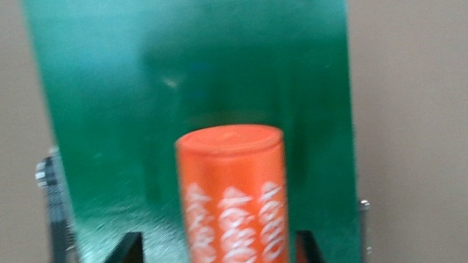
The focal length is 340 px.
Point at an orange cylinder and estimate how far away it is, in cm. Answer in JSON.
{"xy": [230, 165], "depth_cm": 12.6}
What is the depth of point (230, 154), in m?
0.127
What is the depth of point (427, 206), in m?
0.267
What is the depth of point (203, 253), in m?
0.136
